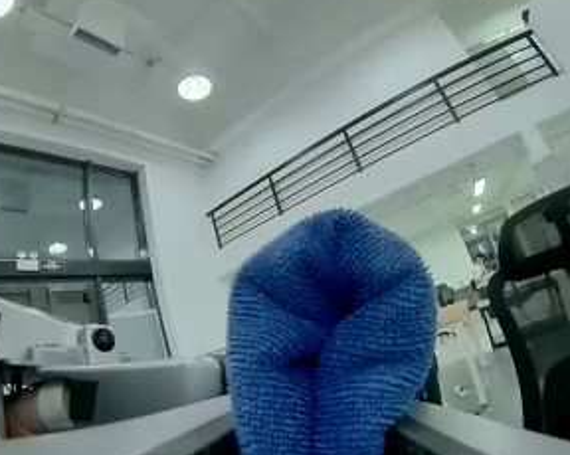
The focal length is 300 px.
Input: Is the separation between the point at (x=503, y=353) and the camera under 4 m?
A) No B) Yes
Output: B
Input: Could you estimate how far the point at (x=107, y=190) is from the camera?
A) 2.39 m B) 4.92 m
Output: B
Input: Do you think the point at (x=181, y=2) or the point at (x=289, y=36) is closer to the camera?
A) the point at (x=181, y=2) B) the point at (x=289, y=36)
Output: A
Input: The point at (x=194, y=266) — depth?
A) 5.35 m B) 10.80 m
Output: A
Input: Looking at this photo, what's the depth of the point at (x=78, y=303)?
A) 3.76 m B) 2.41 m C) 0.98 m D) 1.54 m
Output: A
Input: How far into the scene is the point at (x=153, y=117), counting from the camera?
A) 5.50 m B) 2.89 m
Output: A
